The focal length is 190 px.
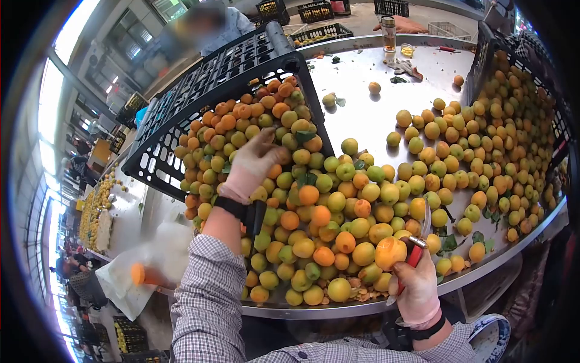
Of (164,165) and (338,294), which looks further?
(164,165)

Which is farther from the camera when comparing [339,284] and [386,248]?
[339,284]

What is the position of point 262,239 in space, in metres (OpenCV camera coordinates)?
(-0.084, 0.120, 0.420)

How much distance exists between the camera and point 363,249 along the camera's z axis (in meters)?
0.332

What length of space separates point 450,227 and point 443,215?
0.056 metres

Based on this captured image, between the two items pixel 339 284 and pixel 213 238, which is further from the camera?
pixel 339 284

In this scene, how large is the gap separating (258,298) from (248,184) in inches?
10.73

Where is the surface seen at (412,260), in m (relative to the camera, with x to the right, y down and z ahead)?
(0.182, 0.115, 0.238)

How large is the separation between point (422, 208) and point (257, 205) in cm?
34.2

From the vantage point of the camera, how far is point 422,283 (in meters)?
0.188

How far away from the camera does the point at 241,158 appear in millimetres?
334

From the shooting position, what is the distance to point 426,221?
0.762ft

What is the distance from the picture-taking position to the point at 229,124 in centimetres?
46.8

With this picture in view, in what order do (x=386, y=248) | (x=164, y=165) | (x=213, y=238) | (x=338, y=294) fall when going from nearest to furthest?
1. (x=386, y=248)
2. (x=213, y=238)
3. (x=338, y=294)
4. (x=164, y=165)

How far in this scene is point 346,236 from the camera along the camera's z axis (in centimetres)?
34.2

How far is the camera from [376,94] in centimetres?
53.6

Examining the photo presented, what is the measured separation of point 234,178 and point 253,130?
19.9 cm

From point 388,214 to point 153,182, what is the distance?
0.606m

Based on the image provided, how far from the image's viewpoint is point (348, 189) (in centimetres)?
42.3

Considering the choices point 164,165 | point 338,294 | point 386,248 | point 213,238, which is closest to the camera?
point 386,248

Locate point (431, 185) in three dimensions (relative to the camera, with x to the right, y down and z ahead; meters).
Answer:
(0.314, -0.006, 0.358)

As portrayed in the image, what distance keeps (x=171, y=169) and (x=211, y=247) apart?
34.8cm

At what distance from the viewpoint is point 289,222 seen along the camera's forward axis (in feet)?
1.390
